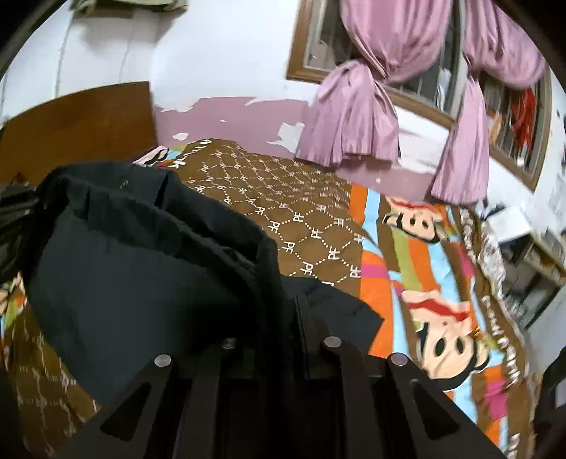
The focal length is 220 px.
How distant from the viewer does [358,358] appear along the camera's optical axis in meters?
0.063

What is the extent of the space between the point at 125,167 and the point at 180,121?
4.265ft

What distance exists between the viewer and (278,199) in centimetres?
66.8

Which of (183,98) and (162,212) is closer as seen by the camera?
(162,212)

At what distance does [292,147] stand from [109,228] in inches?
42.69

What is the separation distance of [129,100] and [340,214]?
1275 mm

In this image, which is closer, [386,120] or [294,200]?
[294,200]

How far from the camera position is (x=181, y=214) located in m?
0.130

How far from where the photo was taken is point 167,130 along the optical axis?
1.140 metres

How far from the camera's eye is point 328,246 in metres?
0.494

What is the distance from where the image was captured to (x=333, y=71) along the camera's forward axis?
755 millimetres

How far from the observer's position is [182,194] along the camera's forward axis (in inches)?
5.10

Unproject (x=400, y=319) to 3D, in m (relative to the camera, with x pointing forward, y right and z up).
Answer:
(0.353, 0.233, -0.144)

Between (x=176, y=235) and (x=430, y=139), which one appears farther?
(x=430, y=139)

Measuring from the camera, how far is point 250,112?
0.995m

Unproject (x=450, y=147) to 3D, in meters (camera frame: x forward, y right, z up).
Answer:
(0.758, 0.862, 0.495)

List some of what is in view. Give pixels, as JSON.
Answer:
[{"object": "black garment", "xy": [142, 268]}]

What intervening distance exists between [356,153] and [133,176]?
0.994 metres
